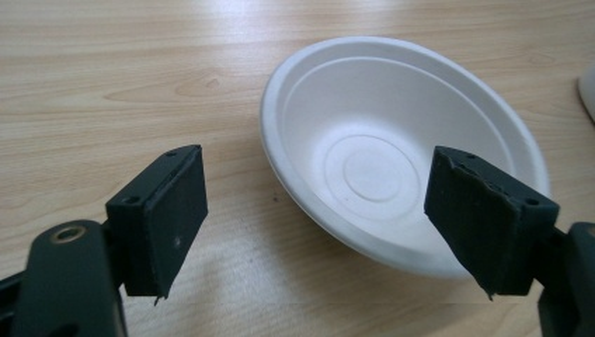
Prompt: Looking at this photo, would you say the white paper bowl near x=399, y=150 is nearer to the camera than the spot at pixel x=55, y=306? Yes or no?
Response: no

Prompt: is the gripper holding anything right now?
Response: no, it doesn't look like it's gripping anything

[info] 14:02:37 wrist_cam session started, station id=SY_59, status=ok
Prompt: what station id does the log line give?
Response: SY_59

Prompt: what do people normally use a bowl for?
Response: holding or serving food

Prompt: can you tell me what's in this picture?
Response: a robot gripper's two dark fingers are open over a light wood-look surface, with an empty white bowl between and beneath them and part of another pale object at the right edge.

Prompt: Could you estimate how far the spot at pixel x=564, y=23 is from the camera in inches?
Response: 12.9 inches

